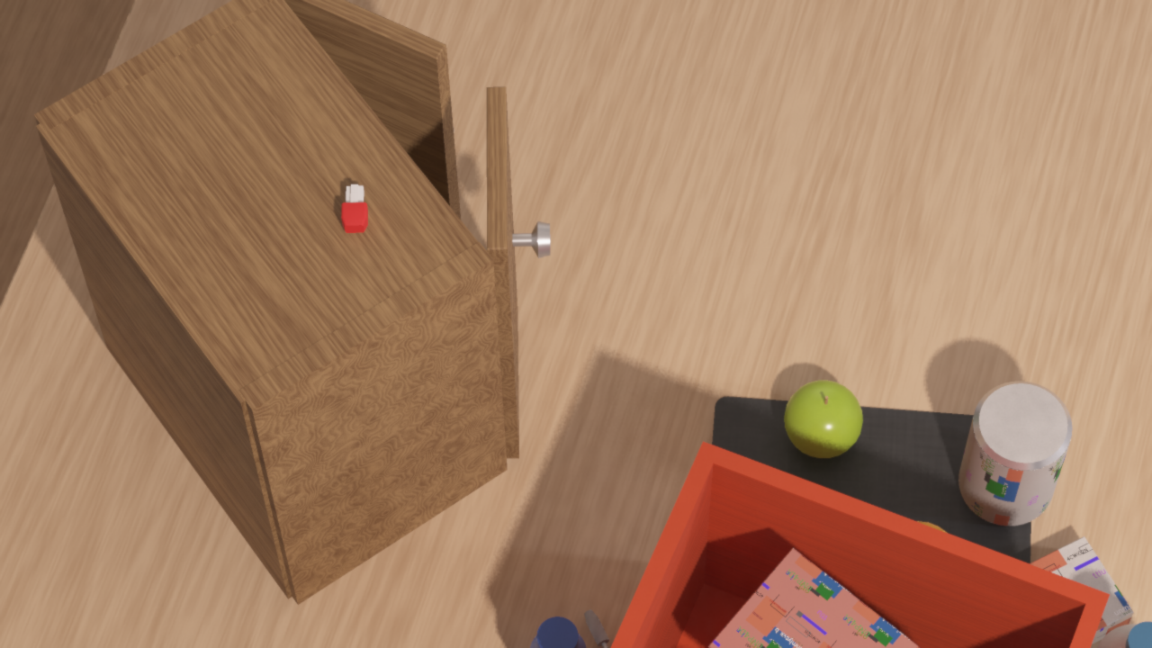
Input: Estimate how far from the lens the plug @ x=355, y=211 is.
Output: Roughly 2.04m.
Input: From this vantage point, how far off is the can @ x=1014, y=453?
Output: Roughly 2.22m.
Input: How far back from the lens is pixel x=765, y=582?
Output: Roughly 2.08m.
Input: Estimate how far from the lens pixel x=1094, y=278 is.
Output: Roughly 2.41m.
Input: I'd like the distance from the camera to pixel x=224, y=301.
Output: Roughly 2.02m.
